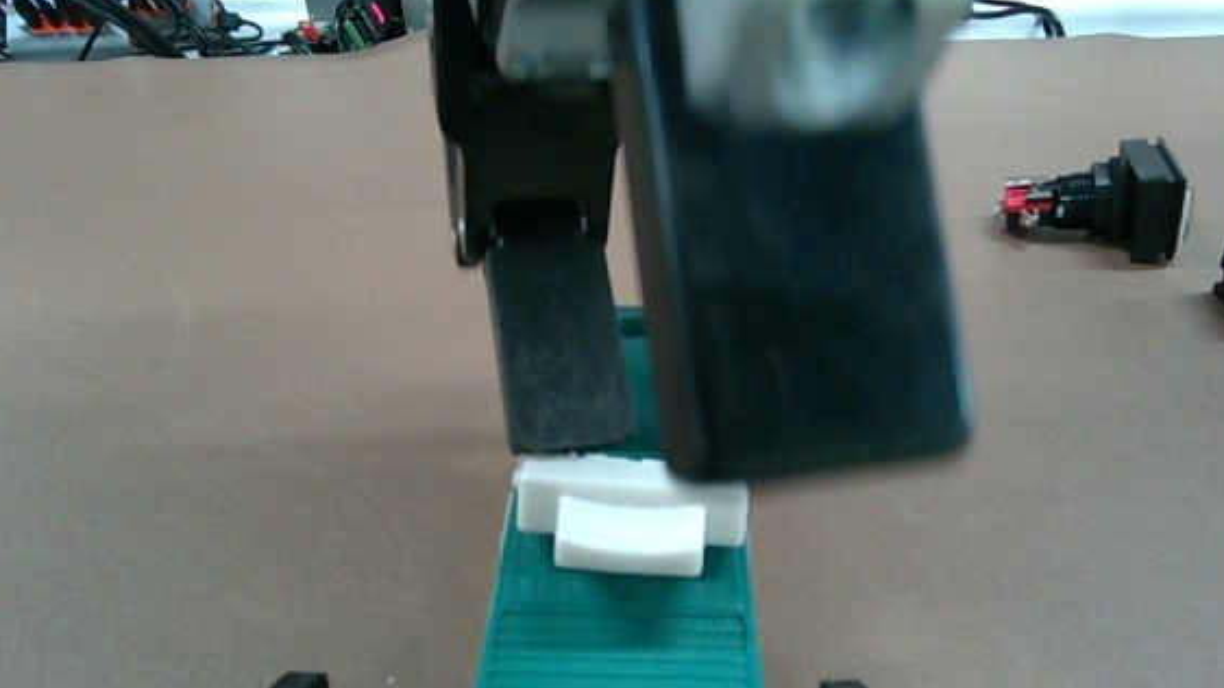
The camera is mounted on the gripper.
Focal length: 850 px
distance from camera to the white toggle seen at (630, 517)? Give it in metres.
0.133 metres
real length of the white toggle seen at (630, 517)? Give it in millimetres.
23 millimetres
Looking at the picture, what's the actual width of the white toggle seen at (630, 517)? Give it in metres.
0.011 metres
